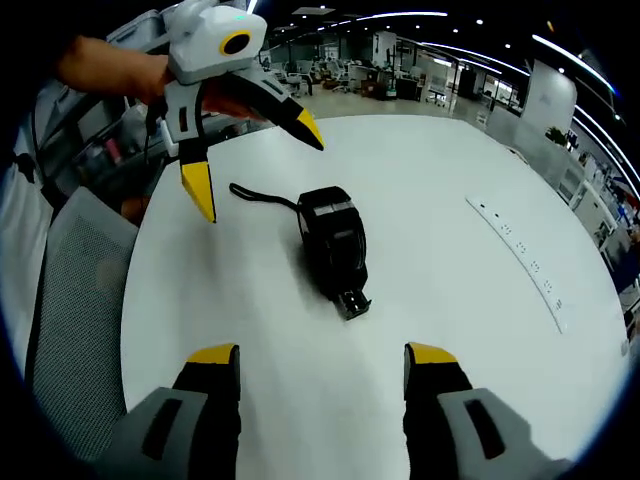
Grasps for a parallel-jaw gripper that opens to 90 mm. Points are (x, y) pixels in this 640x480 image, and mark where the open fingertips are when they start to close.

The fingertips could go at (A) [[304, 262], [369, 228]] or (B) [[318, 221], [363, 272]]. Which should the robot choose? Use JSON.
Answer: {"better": "A", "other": "finger_hits_object"}

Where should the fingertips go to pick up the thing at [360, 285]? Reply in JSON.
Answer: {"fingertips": [[290, 233], [378, 246]]}

